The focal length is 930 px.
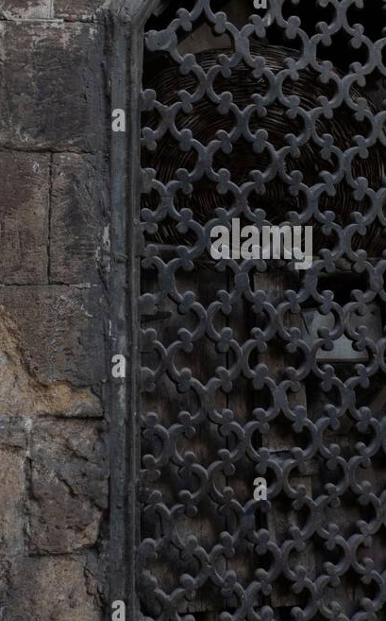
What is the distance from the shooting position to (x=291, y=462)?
2.99 metres

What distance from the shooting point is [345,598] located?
3137mm

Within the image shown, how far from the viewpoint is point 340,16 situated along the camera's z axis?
301cm

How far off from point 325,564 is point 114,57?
1.75 m

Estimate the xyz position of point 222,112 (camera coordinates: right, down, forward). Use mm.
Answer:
(94, -630, 2963)

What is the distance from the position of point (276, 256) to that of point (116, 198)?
551 millimetres

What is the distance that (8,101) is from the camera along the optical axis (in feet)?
9.48

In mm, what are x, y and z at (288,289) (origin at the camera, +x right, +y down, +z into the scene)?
(321, -70, 3119)

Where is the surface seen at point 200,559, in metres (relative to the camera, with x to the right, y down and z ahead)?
(0.03, 0.77, 2.91)

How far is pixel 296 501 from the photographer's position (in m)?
3.00

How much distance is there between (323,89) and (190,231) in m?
0.69

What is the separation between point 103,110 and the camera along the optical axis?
292 centimetres

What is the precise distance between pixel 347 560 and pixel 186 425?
0.70m

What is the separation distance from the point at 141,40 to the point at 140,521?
1.49 m

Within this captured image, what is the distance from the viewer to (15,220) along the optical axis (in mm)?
2884

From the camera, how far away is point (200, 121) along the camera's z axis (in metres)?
3.10

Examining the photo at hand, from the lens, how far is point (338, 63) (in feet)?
10.9

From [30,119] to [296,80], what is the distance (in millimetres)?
895
